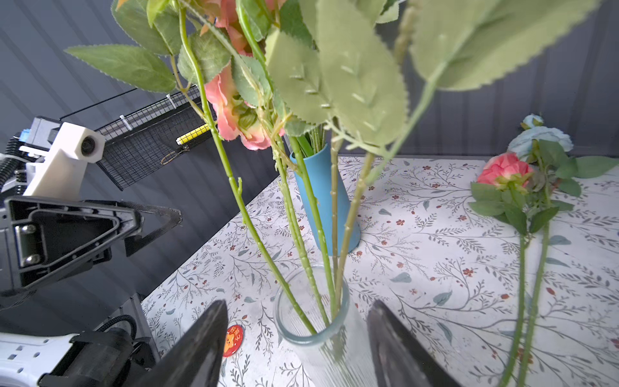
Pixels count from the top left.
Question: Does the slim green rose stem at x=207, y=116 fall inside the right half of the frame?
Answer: no

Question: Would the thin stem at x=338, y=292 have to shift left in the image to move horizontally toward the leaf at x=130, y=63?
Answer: yes

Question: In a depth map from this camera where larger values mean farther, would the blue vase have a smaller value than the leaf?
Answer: no

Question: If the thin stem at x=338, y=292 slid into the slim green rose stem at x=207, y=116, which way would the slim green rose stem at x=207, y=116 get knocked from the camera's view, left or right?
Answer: left

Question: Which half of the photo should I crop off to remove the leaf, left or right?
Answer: left

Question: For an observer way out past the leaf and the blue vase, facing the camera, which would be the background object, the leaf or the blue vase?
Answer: the leaf

